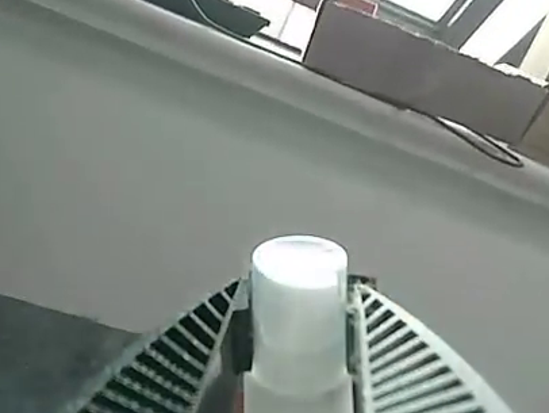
**Estimate the real-world distance between the surface at <139, 313> and the surface at <422, 85>. (in inches)**
12.1

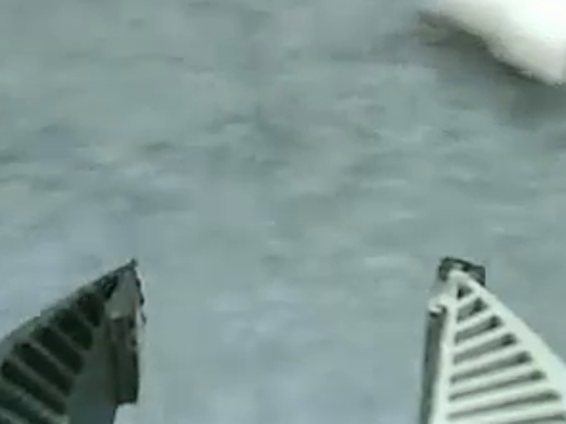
**Estimate the real-world distance between the surface at <330, 154> and the surface at <212, 271>. (in inches)**
1.7

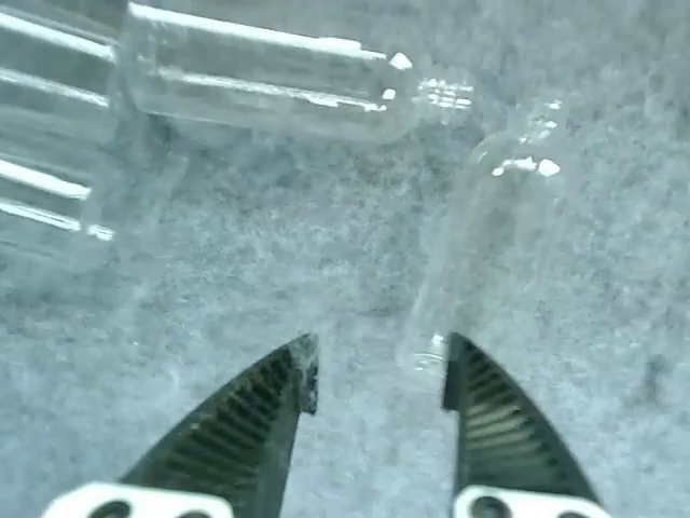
**Estimate the real-world distance between the surface at <108, 288> and the surface at <670, 155>. (in inches)**
9.3

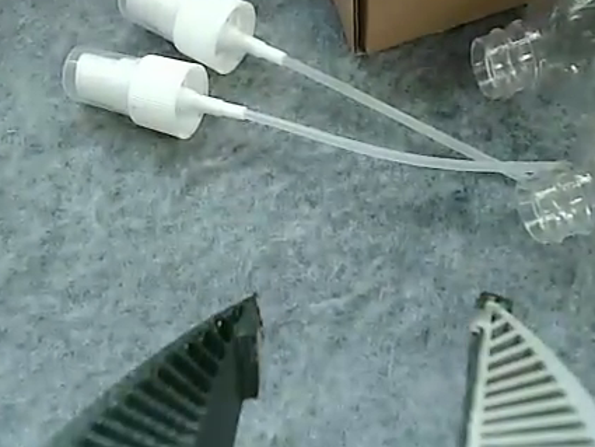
**Estimate the real-world distance between the surface at <532, 372> and the surface at <18, 170>. (in inches)**
6.6

